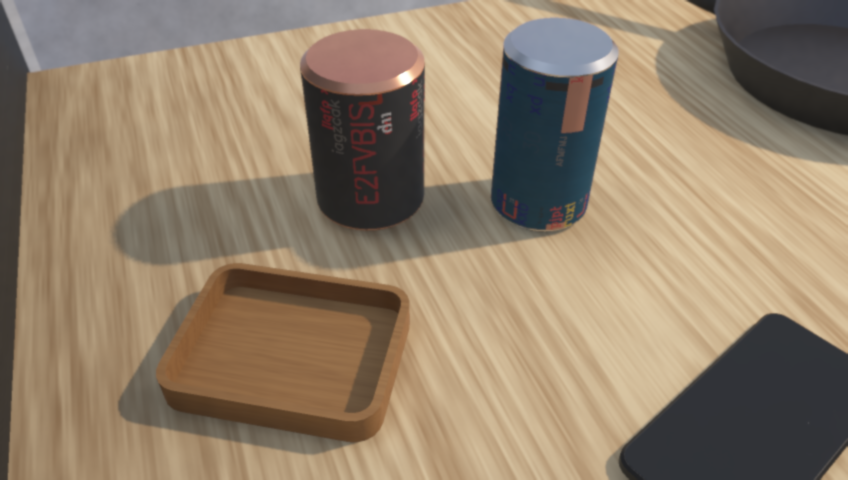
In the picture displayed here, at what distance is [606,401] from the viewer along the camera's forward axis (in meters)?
0.38

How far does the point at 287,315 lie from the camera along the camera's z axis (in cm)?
41.8

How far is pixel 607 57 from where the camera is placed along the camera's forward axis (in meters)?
0.40

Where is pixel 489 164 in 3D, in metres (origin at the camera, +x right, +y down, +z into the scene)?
(0.048, -0.056, 0.531)

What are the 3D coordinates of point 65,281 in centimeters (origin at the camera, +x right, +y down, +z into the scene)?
(-21.9, 2.5, 44.2)

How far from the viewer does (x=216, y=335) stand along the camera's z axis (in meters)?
0.41

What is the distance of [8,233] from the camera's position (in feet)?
1.47

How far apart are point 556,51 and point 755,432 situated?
22.5 cm

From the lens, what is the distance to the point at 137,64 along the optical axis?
2.093 ft

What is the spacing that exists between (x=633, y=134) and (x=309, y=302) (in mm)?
292

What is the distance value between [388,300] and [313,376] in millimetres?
62

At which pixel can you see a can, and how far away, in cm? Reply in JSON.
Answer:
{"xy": [366, 127], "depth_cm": 41.8}

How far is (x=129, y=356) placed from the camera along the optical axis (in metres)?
0.40

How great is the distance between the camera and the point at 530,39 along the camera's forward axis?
0.42 meters

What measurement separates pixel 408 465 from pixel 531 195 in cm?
18.7

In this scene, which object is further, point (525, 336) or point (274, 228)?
point (274, 228)

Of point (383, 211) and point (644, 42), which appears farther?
point (644, 42)
